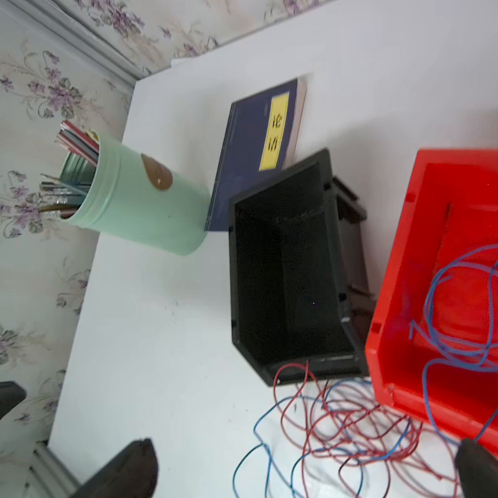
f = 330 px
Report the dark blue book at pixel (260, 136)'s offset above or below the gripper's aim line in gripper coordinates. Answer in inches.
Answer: up by 1.8 in
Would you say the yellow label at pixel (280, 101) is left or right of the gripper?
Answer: left
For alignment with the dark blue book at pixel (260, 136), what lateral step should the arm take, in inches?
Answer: left by 2.1 in
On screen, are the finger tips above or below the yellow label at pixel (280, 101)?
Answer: below
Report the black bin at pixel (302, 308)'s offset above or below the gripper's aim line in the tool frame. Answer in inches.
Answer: down by 4.0 in
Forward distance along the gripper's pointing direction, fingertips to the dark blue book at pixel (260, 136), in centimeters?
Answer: 39.6 cm
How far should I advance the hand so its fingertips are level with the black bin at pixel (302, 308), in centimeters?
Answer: 23.8 cm
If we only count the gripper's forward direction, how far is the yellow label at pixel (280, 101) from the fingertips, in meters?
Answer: 0.401 m
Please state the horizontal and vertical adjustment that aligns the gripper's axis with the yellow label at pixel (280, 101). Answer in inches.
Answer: left by 1.0 in, then up by 3.3 in
